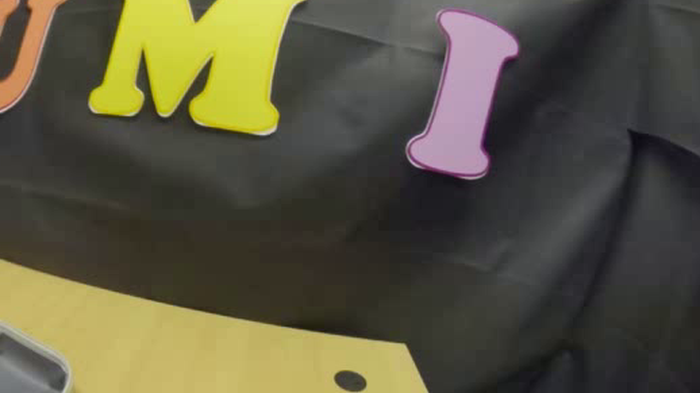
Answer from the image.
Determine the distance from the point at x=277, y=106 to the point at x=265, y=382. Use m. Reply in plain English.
Just about 0.489 metres.
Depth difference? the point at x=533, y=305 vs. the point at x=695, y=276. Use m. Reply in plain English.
Roughly 0.217 metres.
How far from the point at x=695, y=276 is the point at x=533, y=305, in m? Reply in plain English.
They're about 0.362 metres apart.
